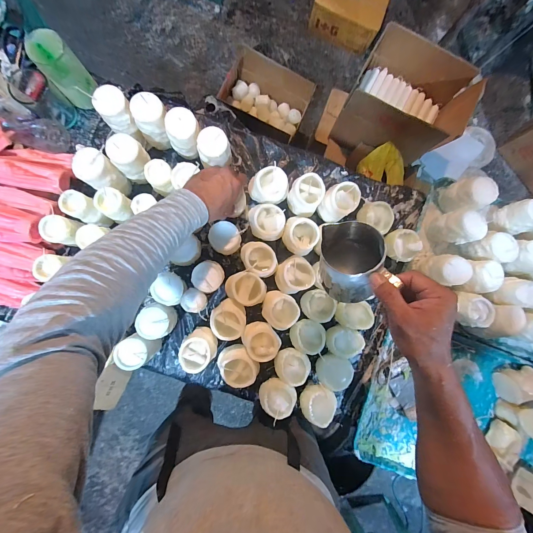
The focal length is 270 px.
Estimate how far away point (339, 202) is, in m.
0.531
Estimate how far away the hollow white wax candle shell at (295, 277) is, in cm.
58.2
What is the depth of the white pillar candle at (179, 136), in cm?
55.6
